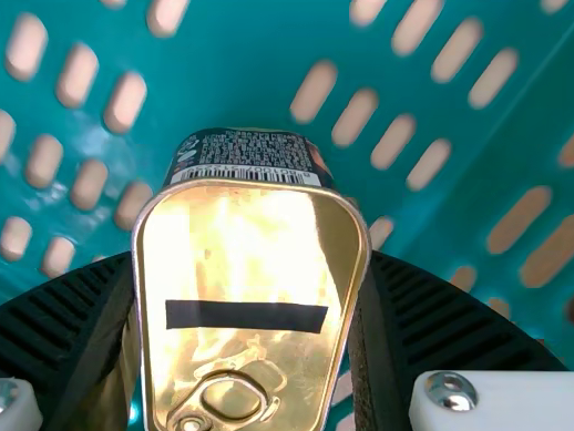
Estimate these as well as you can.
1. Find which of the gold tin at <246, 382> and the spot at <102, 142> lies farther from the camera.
the spot at <102, 142>
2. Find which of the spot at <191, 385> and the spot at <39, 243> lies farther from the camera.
the spot at <39, 243>
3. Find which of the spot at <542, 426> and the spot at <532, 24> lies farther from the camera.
the spot at <532, 24>
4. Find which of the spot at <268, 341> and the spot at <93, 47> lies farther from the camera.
the spot at <93, 47>
